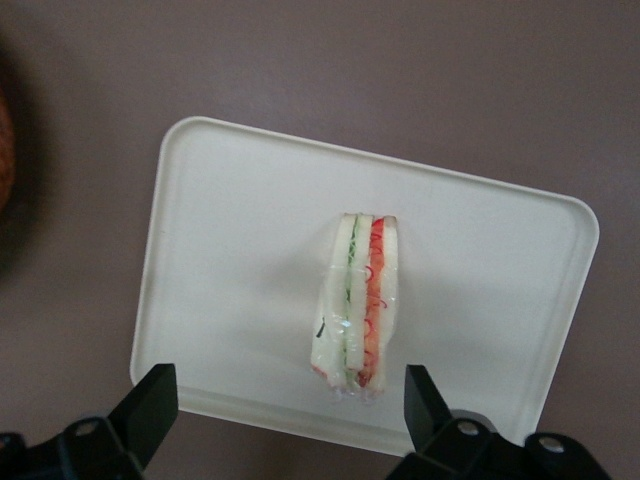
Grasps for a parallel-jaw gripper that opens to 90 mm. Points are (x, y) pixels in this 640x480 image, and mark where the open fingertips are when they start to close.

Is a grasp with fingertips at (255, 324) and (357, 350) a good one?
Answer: No

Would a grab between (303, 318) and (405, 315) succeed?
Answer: Yes

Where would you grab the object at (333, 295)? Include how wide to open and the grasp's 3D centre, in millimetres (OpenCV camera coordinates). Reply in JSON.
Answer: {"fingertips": [[306, 297], [406, 311]], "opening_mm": 82, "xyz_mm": [27, 48, 314]}

